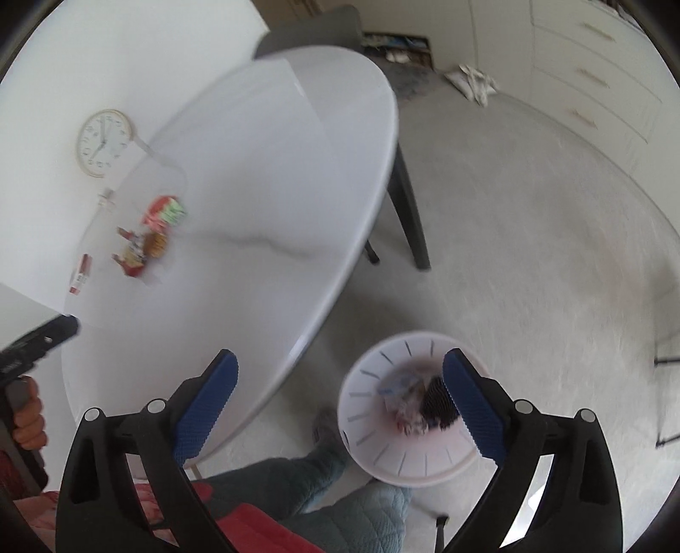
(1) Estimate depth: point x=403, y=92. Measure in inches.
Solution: 57.2 in
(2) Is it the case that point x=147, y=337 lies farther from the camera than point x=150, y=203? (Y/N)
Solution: N
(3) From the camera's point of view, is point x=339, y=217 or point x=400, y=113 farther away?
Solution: point x=400, y=113
